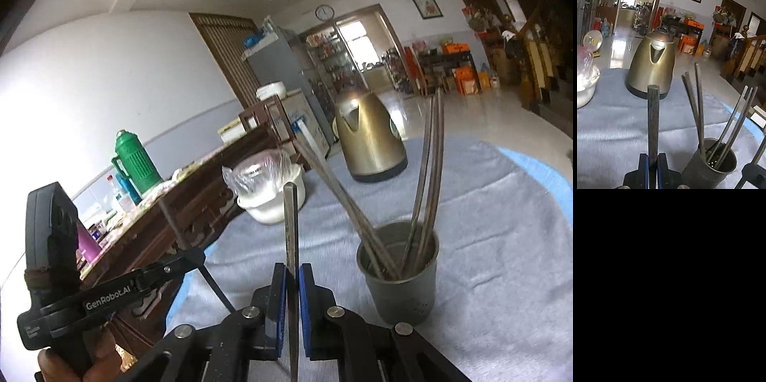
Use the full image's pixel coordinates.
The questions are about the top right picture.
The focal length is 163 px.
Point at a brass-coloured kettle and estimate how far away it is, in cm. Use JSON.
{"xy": [653, 64], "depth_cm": 47.3}
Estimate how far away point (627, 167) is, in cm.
31.7
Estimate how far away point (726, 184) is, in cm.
32.9
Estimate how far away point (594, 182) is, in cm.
27.2
